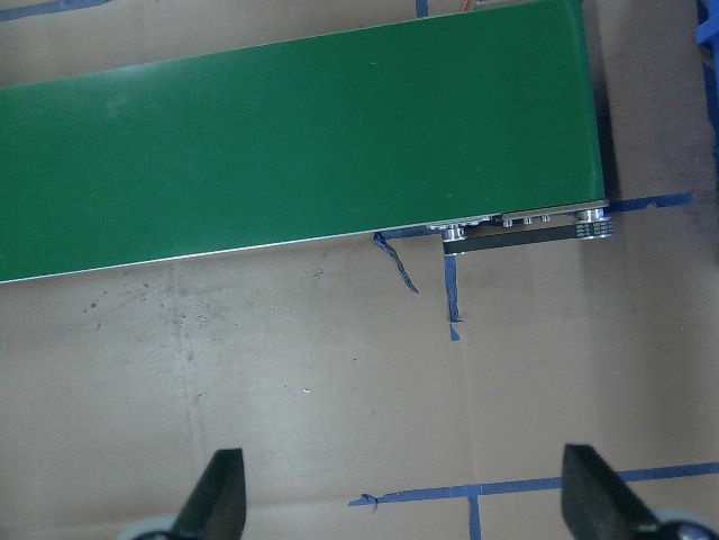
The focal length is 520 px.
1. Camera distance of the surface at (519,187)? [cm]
39.0cm
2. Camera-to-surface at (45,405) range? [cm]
49.2cm
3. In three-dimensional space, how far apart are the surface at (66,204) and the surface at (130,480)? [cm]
26.3cm
